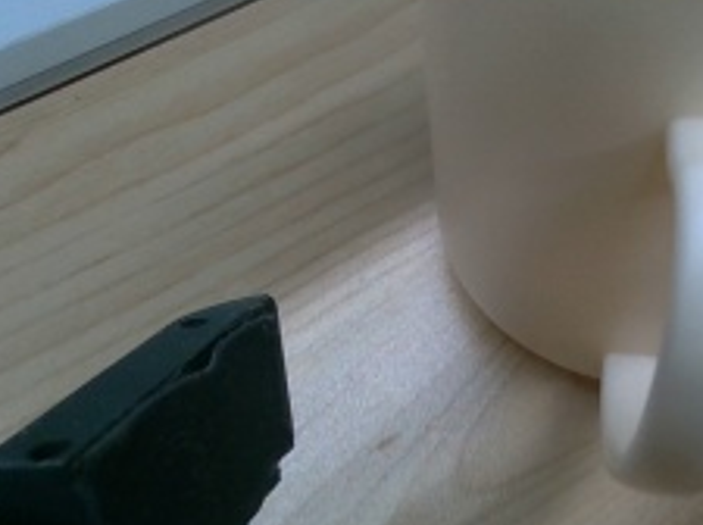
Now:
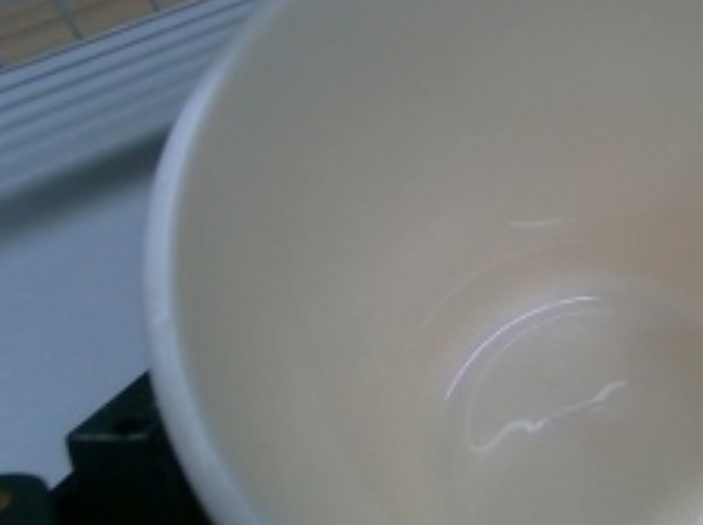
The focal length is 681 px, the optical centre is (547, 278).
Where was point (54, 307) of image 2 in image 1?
out of view
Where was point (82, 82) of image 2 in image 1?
out of view
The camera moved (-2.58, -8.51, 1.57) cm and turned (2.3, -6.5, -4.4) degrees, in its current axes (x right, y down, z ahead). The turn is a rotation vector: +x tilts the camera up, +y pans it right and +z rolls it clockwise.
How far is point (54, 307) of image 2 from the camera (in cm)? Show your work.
Match in image 1: out of view, so can't triangulate
Depth ≈ 16.5 cm
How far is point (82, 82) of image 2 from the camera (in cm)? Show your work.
Match in image 1: out of view, so can't triangulate
Depth ≈ 20.8 cm
